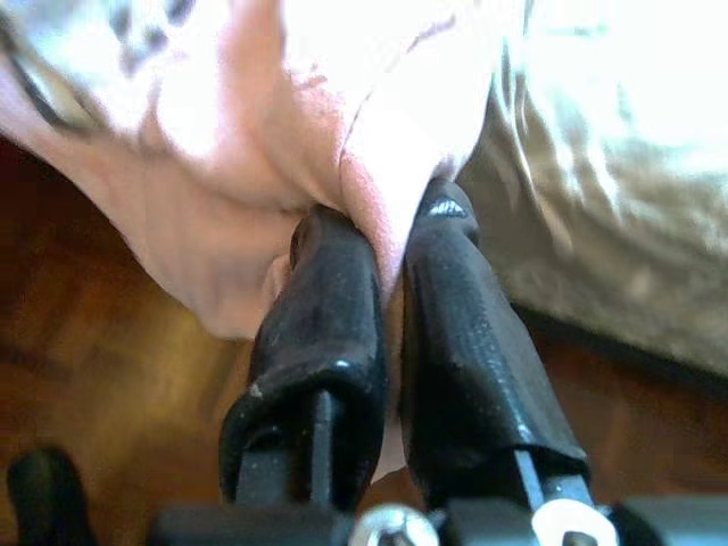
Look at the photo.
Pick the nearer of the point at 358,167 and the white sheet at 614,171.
The point at 358,167 is closest.
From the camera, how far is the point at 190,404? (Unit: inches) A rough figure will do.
Roughly 26 inches.
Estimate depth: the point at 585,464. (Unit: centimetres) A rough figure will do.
Close to 7 centimetres.
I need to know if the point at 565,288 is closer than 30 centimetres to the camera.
no
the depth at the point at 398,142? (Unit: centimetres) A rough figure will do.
I'd estimate 7 centimetres.
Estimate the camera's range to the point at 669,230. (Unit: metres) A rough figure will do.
Looks like 0.37 metres.
